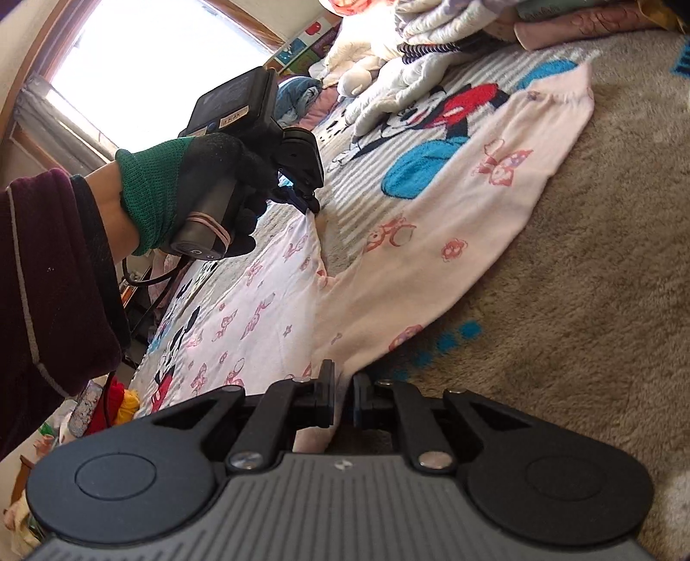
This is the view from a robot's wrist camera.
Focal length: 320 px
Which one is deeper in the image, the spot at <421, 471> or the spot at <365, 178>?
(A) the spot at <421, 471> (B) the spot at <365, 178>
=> B
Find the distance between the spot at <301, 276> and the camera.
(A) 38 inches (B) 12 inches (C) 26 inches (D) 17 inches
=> B
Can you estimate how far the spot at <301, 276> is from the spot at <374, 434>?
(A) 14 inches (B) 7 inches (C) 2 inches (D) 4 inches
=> B
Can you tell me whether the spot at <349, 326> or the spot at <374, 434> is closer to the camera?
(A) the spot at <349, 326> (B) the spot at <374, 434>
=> B
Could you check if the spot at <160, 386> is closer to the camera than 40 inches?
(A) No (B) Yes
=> B
